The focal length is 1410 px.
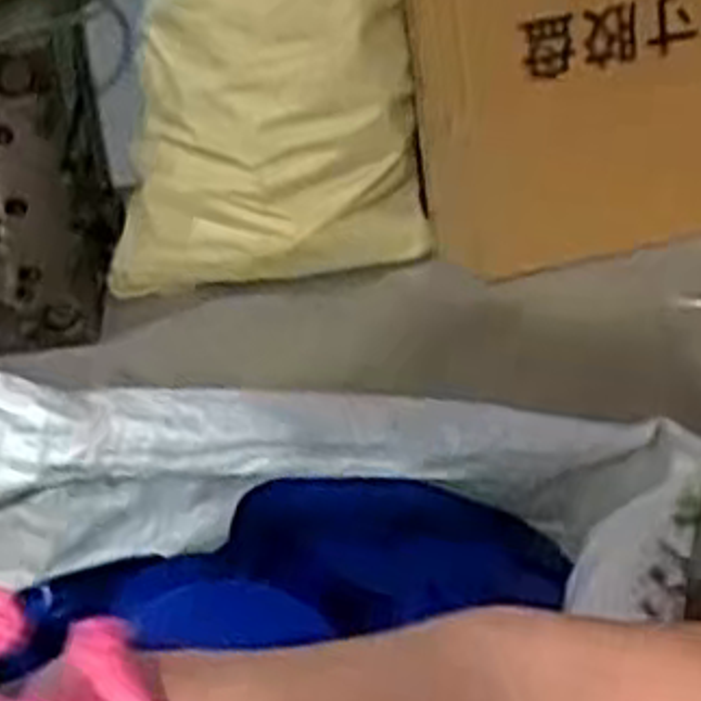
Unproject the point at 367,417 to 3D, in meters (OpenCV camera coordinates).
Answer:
(0.013, 0.050, 1.063)

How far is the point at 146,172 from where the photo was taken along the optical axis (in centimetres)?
182.7

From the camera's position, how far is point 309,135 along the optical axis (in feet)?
5.955

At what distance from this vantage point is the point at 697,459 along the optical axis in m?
1.125

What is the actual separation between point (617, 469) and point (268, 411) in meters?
0.318

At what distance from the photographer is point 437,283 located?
175.2 cm

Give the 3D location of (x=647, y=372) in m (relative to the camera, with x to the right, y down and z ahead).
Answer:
(0.358, 0.025, 1.736)

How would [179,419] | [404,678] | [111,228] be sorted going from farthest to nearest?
[111,228] > [179,419] > [404,678]

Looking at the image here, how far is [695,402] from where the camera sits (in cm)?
172.9

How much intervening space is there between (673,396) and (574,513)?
56.9cm

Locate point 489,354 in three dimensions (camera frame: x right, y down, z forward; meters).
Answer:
(0.173, 0.004, 1.785)

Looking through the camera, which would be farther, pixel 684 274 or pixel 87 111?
pixel 87 111

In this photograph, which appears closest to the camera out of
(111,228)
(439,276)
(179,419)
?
(179,419)

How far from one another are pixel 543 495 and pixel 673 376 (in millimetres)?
574

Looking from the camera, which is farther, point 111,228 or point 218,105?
point 111,228

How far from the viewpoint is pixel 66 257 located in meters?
1.753

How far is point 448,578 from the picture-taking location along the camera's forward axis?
104.9 cm

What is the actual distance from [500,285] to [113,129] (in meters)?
0.733

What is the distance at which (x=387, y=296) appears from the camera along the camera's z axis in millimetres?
1764

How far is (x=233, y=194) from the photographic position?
182.2cm

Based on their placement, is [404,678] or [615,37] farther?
[615,37]

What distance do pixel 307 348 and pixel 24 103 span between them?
0.468 meters

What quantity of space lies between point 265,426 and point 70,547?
0.737ft
